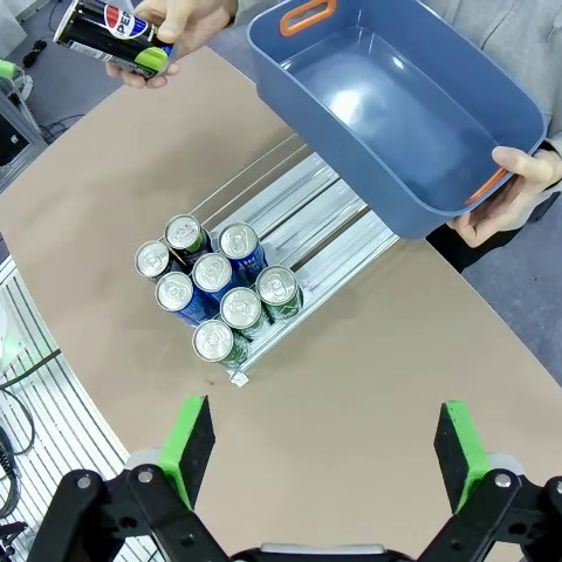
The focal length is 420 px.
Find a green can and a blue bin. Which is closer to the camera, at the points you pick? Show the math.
Green can: pixel (278, 287), depth ≈ 51.6 cm
Blue bin: pixel (405, 108), depth ≈ 45.1 cm
Comparison: 45.1 < 51.6
Closer: blue bin
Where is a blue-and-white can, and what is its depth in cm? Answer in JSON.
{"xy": [176, 293], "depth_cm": 51.4}
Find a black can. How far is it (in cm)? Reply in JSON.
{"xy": [96, 28], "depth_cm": 29.3}
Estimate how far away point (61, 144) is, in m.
0.740
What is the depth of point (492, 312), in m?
0.651
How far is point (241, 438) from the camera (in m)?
0.608
